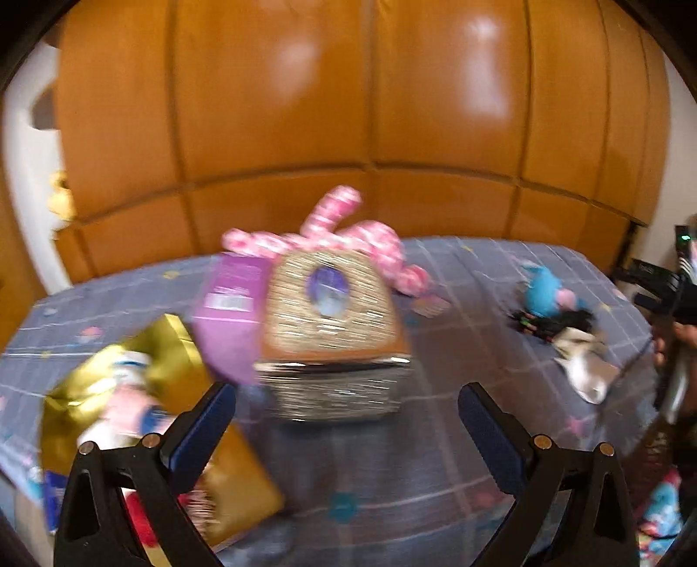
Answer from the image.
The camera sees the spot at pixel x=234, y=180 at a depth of 459 millimeters.
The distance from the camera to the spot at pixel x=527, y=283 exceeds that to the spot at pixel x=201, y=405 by 364 millimeters.
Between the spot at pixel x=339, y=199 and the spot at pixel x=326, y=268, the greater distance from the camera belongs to the spot at pixel x=339, y=199.
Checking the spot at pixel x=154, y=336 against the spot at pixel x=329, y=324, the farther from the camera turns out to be the spot at pixel x=154, y=336.
